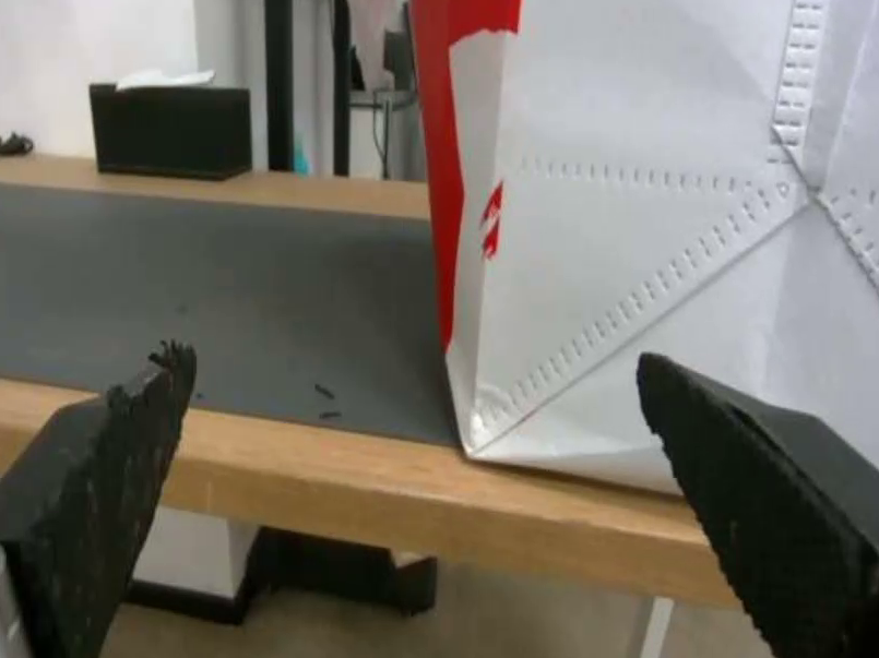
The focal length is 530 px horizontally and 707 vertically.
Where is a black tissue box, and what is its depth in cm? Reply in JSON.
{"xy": [164, 131], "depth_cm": 77.7}
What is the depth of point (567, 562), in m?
0.245
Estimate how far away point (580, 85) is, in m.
0.206
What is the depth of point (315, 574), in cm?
126.6
